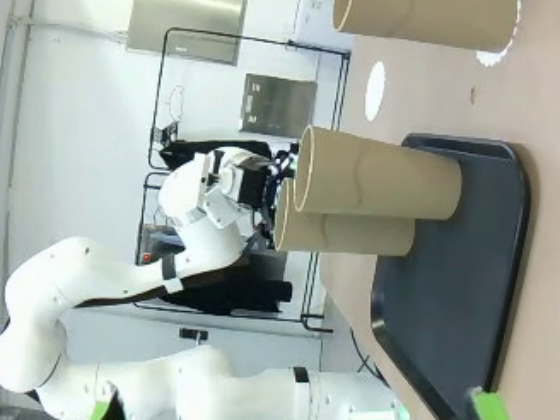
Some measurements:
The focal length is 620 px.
i need the depth for the surface at (263, 323)
A. 1.18 m
B. 0.61 m
C. 4.46 m
D. 2.29 m

C. 4.46 m

camera to the surface at (299, 287) distance pls
A. 21.63 m
B. 9.86 m
C. 4.49 m
D. 47.44 m

C. 4.49 m

distance from camera to the surface at (9, 16)?
A. 1.92 m
B. 3.84 m

B. 3.84 m

